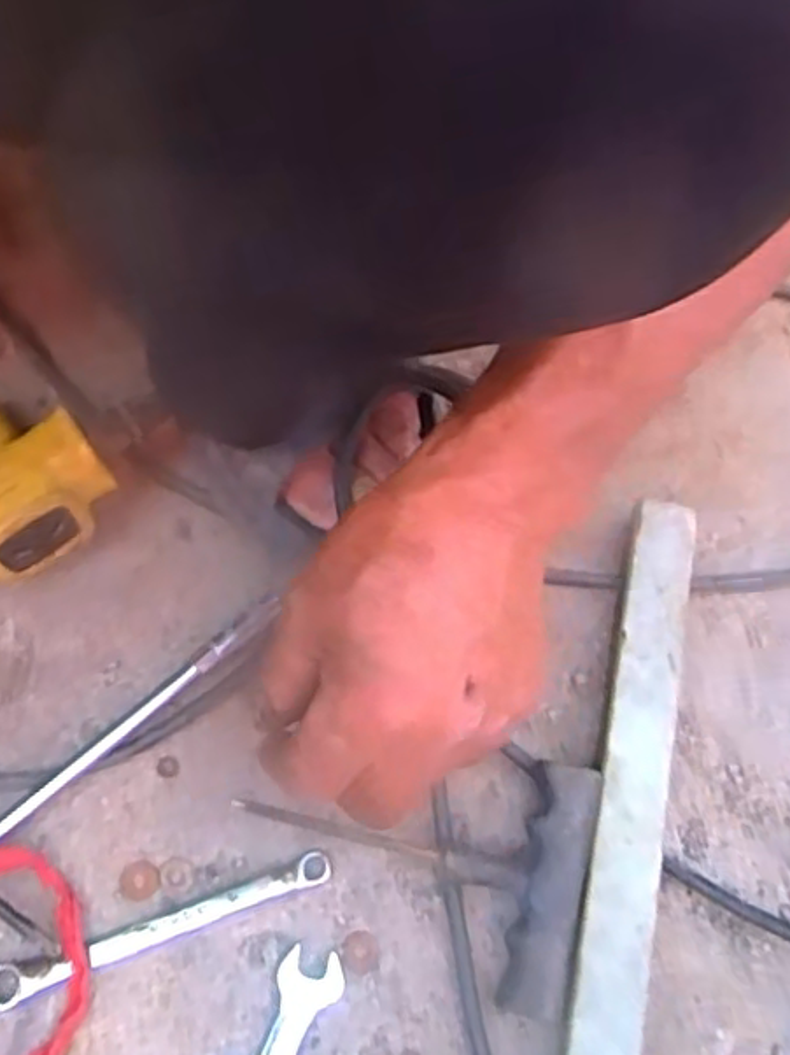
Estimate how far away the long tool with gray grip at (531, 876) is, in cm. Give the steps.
Edges: (233, 803), (599, 803)
Real size ≈ 14.5 cm
Size in the image = 599 − 233 = 366 px
Focal length ≈ 990 px
Distance from the camera = focal length × real size ÷ size in the image = 990 × 14.5 ÷ 366 = 39.2 cm
